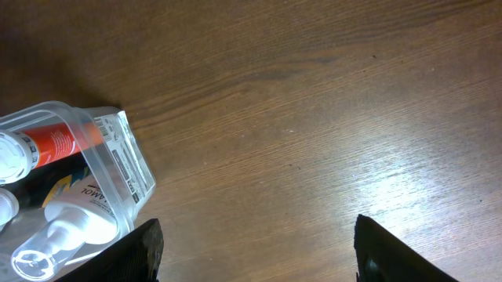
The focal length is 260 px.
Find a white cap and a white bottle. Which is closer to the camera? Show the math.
White cap: pixel (14, 148), depth ~ 15.5 cm
White bottle: pixel (79, 215), depth ~ 20.8 cm
Depths: 15.5 < 20.8
Closer to the camera: white cap
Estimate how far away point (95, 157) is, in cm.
20.5
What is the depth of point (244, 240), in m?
0.327
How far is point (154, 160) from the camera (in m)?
0.303
